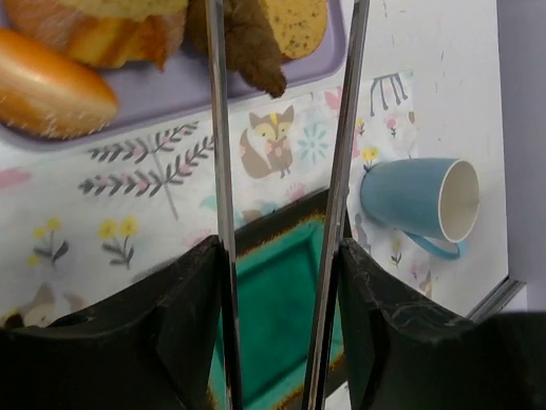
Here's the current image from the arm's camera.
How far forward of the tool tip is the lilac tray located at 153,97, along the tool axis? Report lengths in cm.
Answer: 16.2 centimeters.
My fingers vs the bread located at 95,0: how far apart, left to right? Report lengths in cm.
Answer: Left by 10.4 centimeters.
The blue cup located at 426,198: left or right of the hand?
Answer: Right.
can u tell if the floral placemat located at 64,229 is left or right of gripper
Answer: Left.
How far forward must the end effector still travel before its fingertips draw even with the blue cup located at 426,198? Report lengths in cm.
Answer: 16.7 centimeters.
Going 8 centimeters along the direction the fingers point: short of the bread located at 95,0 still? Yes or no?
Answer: Yes.
